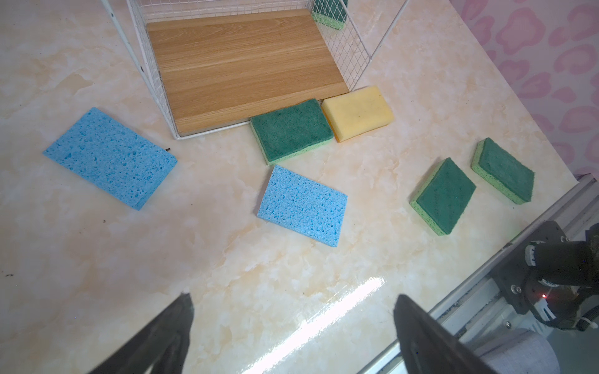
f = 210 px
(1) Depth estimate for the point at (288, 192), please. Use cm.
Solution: 29.8 cm
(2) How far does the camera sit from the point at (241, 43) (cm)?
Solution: 35.3 cm
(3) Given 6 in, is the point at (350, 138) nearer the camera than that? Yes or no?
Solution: no
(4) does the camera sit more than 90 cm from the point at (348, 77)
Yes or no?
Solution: no
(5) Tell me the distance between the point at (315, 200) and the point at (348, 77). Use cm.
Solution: 24.9 cm
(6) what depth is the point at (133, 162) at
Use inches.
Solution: 10.3 in
